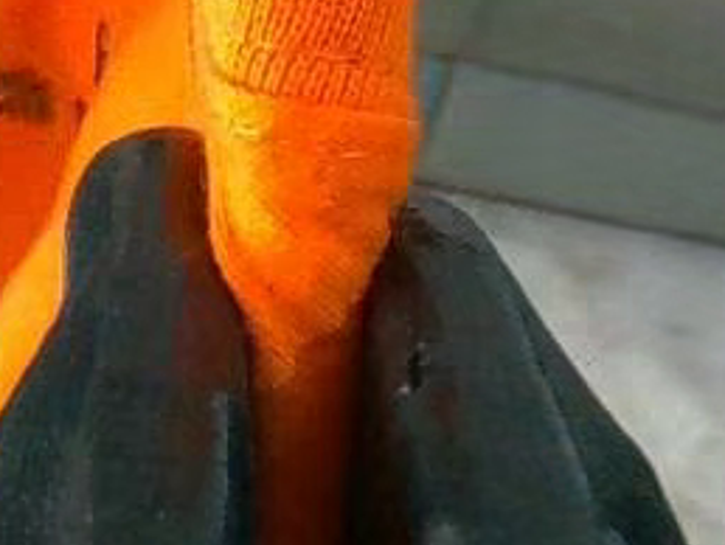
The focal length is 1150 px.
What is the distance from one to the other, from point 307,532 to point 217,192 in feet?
0.074

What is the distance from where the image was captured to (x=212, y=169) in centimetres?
7.1

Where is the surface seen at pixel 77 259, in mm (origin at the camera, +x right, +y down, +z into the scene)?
(-18, -1, 71)

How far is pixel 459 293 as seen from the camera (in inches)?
2.81

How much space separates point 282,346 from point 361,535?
0.012 m

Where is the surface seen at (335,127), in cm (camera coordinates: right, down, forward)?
(-0.2, -0.9, 6.8)

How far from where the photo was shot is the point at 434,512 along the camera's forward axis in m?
0.062

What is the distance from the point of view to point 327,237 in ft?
0.228

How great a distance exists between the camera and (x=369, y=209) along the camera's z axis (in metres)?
0.071

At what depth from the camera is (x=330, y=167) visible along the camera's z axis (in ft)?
0.225

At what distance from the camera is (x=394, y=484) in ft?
0.211

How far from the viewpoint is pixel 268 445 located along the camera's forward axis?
72 mm

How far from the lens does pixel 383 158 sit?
0.071 meters

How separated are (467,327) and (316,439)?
12mm

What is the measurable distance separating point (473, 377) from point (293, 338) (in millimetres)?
11

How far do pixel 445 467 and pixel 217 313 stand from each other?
1.6cm

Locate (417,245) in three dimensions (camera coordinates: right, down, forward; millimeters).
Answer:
(3, -2, 75)
